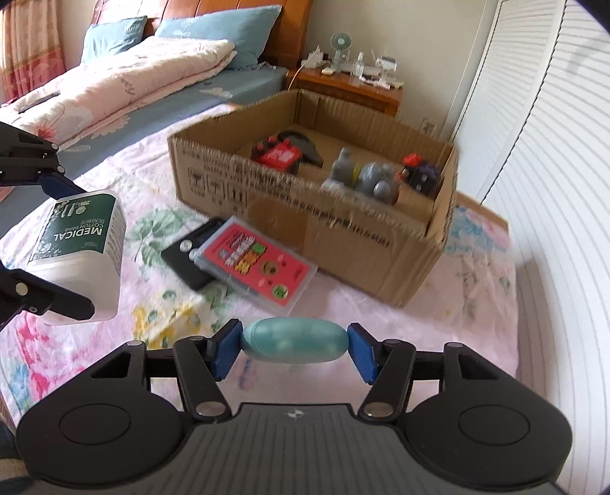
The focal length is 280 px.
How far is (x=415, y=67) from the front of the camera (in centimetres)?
106.5

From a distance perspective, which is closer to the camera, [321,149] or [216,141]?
[216,141]

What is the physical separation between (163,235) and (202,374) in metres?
0.21

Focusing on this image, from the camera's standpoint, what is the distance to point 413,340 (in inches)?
8.14

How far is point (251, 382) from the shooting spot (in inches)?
6.90

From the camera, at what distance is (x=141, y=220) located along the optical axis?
10.26 inches

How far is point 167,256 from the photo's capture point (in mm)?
224

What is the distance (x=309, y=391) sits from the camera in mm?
176

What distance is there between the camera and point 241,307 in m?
0.21

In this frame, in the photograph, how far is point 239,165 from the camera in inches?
8.09

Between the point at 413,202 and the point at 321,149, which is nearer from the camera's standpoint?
the point at 413,202

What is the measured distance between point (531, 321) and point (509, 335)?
0.655 ft

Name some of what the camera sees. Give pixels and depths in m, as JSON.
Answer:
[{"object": "floral bedspread", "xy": [457, 304], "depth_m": 0.235}, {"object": "pink card", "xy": [255, 263], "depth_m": 0.221}, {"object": "grey toy vehicle", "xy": [362, 179], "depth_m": 0.258}, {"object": "cardboard box", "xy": [343, 243], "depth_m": 0.205}]

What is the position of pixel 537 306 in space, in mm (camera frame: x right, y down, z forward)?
(381, 72, 323)

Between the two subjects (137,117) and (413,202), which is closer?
(413,202)

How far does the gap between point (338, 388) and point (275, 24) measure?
141.7 cm

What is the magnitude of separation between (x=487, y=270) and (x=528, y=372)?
0.654 feet

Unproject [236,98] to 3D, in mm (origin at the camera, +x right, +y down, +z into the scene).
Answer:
(-191, -526, 796)
